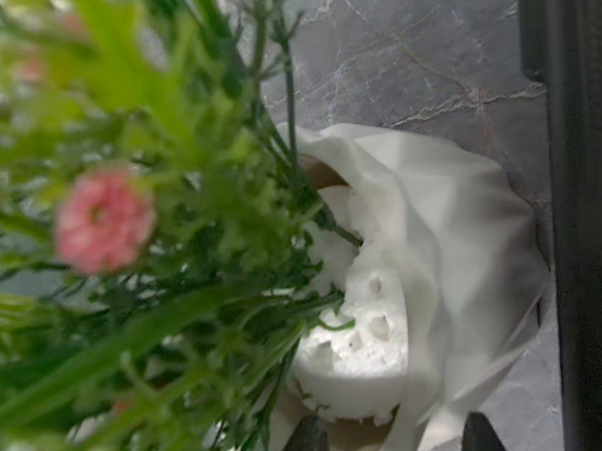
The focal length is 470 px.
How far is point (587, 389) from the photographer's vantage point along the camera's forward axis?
0.082 m

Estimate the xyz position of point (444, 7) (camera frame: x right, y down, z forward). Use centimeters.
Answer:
(5.4, -7.7, 16.4)

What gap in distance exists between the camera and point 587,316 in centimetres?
8.1

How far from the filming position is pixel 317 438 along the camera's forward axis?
93 millimetres

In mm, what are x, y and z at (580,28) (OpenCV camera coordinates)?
(53, -35, 78)

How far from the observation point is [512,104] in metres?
0.148

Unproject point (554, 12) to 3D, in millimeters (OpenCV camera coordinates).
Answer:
(50, -40, 82)

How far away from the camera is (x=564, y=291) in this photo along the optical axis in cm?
8.6

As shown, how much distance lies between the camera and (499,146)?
151 millimetres

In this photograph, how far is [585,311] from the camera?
3.21 inches

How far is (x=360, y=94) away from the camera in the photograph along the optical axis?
0.630 feet

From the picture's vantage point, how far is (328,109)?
0.204 m
